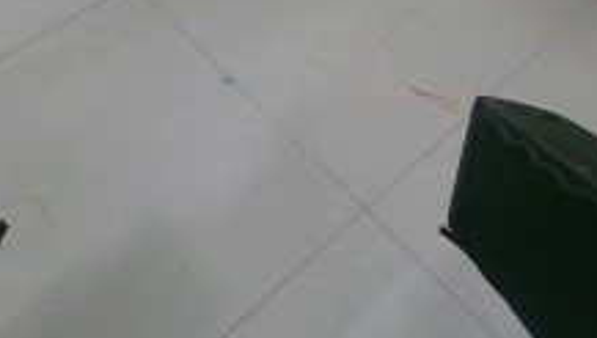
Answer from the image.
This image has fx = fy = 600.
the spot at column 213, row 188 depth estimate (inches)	5.7
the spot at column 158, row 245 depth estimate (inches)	5.3
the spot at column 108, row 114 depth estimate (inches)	5.8
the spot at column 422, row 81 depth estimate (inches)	6.9
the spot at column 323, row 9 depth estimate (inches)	7.1
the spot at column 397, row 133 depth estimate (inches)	6.5
